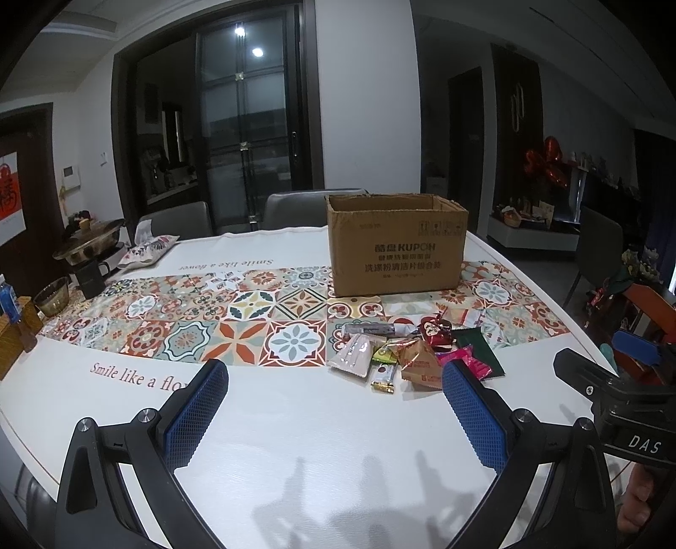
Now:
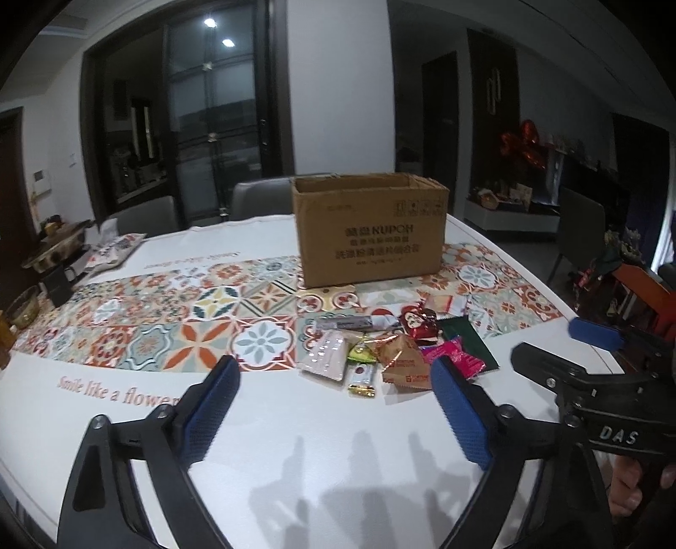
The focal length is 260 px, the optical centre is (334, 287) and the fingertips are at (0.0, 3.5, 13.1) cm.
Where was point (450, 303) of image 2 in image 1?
[465, 316]
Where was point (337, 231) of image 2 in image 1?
[367, 247]
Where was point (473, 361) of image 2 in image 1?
[481, 366]
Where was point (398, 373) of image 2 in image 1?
[415, 372]
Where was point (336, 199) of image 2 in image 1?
[368, 218]
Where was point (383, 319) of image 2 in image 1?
[405, 327]
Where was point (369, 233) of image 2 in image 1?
[395, 249]
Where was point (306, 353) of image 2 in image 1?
[335, 353]
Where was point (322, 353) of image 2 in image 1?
[350, 353]
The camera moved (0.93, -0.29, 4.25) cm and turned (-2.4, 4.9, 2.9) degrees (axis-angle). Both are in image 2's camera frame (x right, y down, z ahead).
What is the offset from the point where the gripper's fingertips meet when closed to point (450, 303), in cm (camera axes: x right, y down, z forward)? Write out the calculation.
In image 1: (465, 316)
Lens distortion: too large to triangulate
Estimated depth ≈ 33.5 cm
Right of the camera ≈ 16.0 cm
Down from the camera ≈ 2.2 cm
Offset = (right, down, depth) - fingertips = (16.0, 2.2, 33.5) - (0.0, 3.5, 13.1) = (16.0, -1.3, 20.4) cm
Would the fingertips close on that exact spot? no
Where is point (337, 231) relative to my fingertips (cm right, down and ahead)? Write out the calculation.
In image 1: (367, 247)
Lens distortion: small
Without the rotation = (367, 247) rotated by (2.4, -4.9, -2.9) degrees = (342, 235)
Parallax in x = 342 - 337 = 5 px, too small to triangulate
Estimated depth ≈ 35.9 cm
Right of the camera ≈ 0.4 cm
Down from the camera ≈ -7.9 cm
Offset = (right, down, depth) - fingertips = (0.4, -7.9, 35.9) - (0.0, 3.5, 13.1) = (0.4, -11.4, 22.8) cm
Would the fingertips close on that exact spot? no
